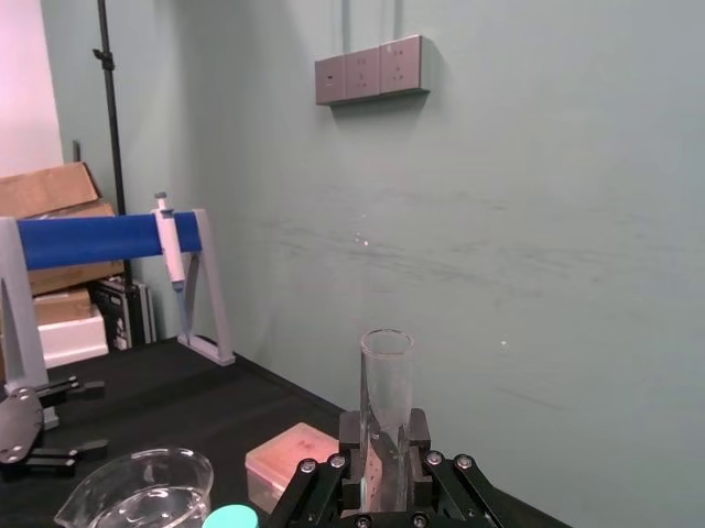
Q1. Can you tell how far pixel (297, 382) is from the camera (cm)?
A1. 119.3

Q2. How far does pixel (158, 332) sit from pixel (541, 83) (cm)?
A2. 172.1

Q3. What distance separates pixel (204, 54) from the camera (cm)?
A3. 125.9

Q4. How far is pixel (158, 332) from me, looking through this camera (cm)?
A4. 183.4

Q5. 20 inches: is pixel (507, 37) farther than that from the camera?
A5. yep

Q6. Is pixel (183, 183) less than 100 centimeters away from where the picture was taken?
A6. nope

